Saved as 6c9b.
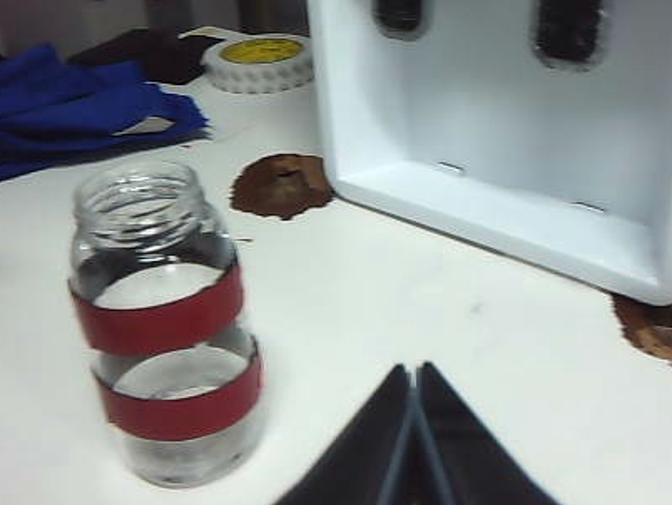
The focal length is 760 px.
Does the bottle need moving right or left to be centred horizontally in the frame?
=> Right.
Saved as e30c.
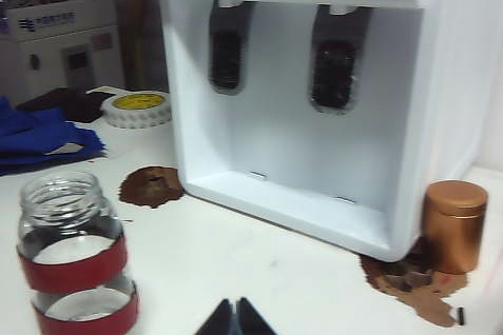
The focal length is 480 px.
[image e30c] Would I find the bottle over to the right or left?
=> Left.
